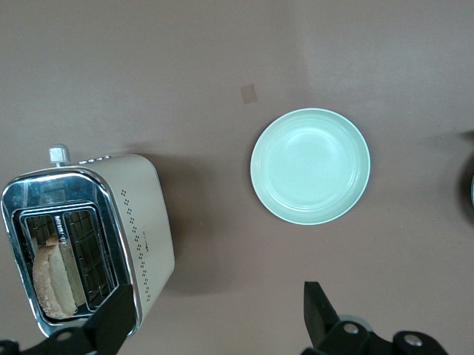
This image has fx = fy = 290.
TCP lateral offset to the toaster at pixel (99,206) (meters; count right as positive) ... -0.16
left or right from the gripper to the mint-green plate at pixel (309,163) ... right
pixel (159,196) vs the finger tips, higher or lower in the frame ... higher
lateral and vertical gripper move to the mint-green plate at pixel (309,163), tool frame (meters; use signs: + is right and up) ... [0.13, 0.06]
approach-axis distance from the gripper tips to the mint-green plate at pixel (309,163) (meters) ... 0.34
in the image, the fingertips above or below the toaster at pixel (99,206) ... below
